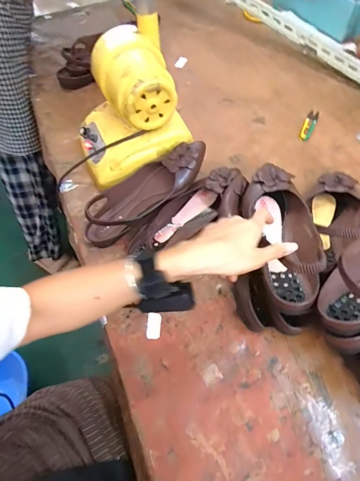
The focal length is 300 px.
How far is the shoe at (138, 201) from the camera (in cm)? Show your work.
Edges: (85, 235), (206, 145)
Physical size parallel to the image plane ≈ 27.9 cm
Size in pixels = sqrt((206 - 85)^2 + (235 - 145)^2) = 151 px
Depth = focal length * physical size / size in pixels = 300 * 27.9 / 151 = 55.4 cm
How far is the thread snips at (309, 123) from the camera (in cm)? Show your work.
Edges: (315, 111), (302, 141)
Physical size parallel to the image plane ≈ 7.3 cm
Size in pixels = sqrt((315 - 302)^2 + (141 - 111)^2) = 33 px
Depth = focal length * physical size / size in pixels = 300 * 7.3 / 33 = 66.4 cm
